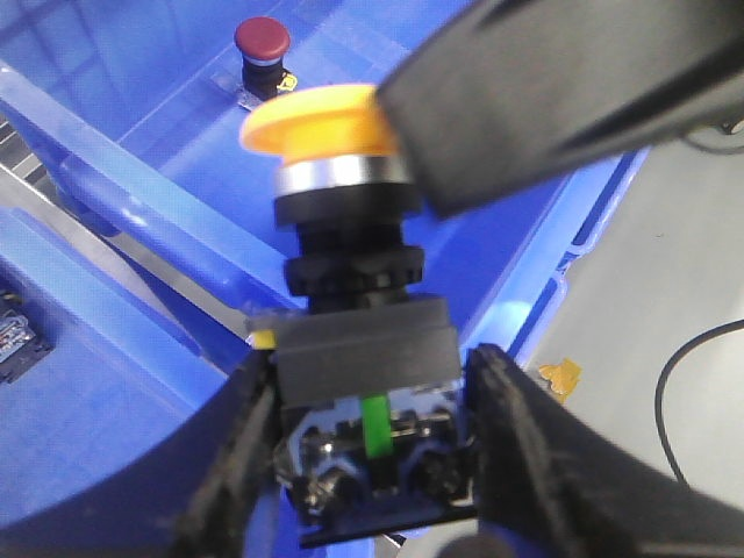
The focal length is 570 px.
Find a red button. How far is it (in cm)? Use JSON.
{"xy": [262, 37], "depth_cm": 43.4}
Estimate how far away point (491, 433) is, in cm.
9.4
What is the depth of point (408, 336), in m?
0.106
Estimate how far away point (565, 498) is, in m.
0.064
